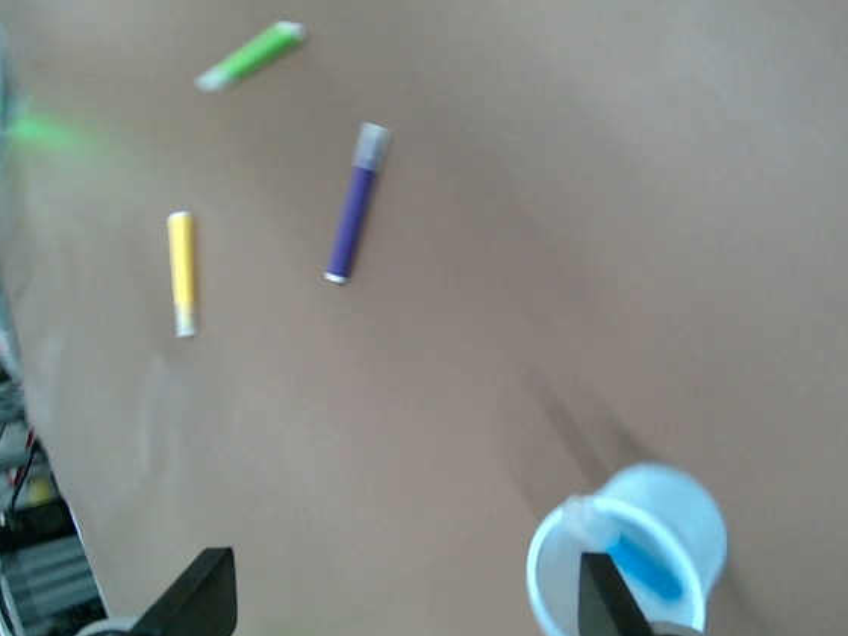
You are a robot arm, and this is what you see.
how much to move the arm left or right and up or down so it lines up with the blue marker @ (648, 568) Right 11.6 centimeters, down 7.1 centimeters
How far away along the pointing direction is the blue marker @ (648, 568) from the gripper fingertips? 13.6 centimeters
